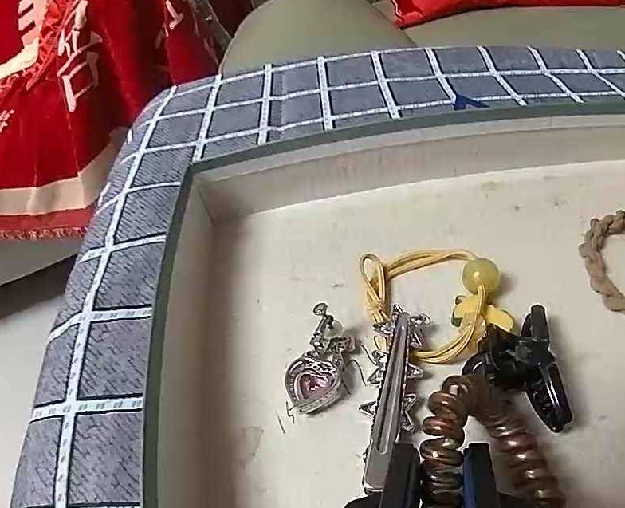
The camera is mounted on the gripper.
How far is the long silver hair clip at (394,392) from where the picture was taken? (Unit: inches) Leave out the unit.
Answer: 5.6
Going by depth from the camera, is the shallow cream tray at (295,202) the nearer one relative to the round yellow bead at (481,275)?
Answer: Nope.
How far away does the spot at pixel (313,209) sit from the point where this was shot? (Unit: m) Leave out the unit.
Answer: 0.224
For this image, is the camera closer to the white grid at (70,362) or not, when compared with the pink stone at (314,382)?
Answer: Nope.
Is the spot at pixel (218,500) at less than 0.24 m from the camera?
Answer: Yep.
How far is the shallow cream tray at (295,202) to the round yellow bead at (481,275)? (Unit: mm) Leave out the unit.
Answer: 97
